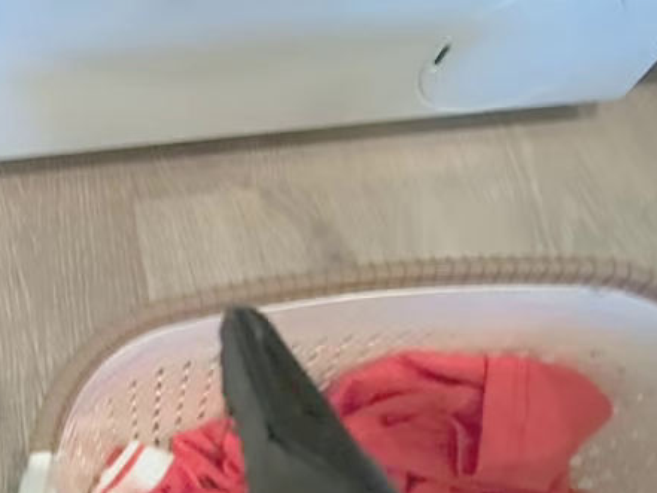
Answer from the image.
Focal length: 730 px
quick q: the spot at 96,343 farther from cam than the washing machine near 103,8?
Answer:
no
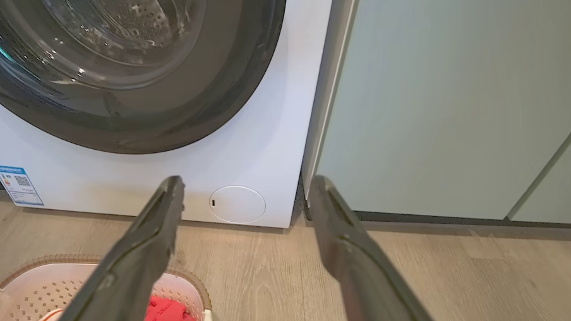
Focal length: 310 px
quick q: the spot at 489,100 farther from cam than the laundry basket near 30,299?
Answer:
yes
